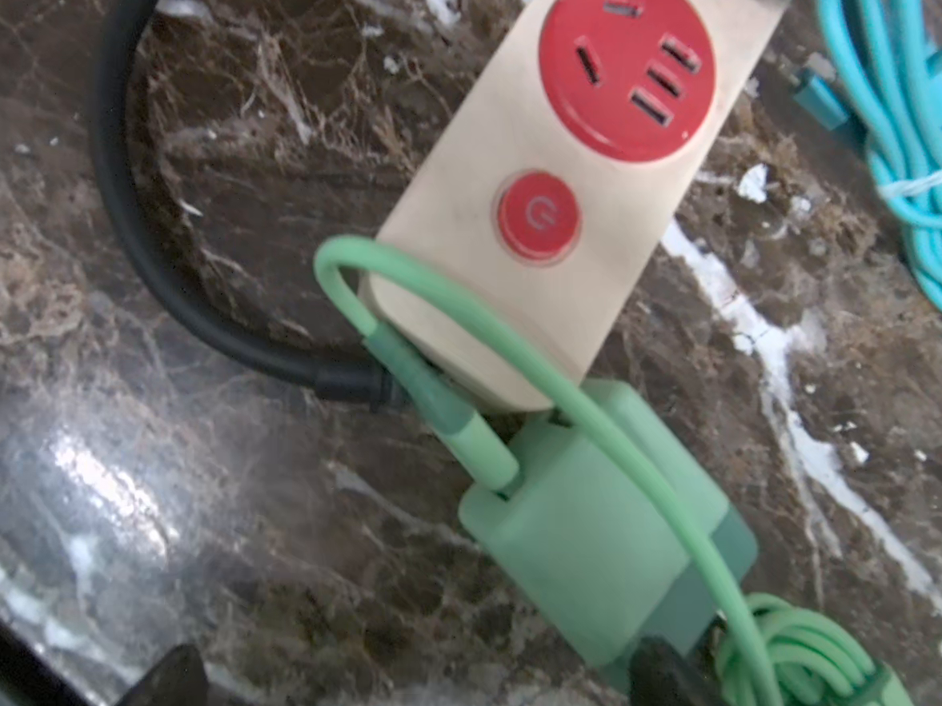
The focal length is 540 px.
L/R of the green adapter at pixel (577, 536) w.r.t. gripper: Right
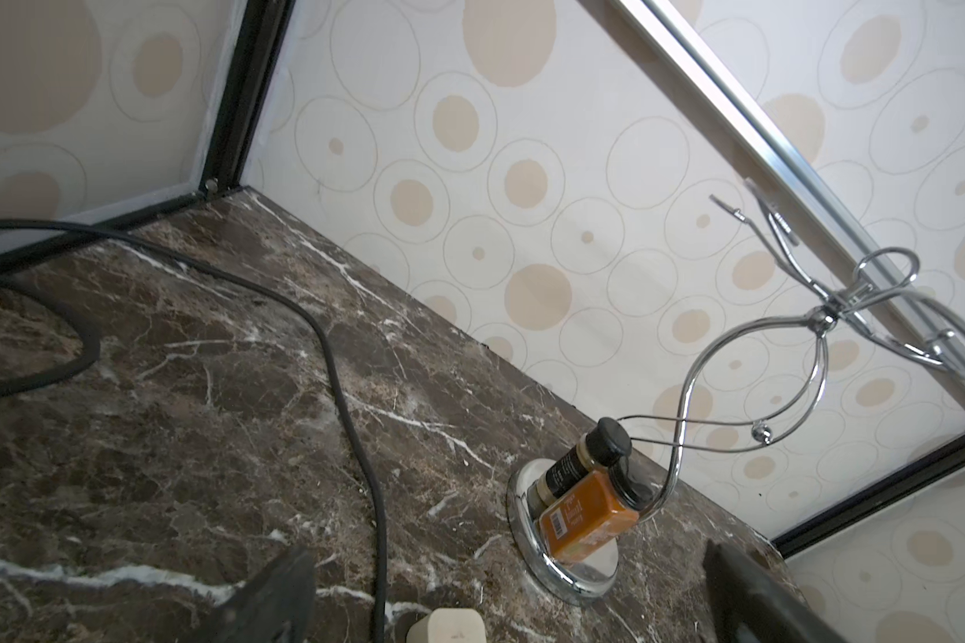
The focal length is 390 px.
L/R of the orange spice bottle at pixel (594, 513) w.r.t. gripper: Right
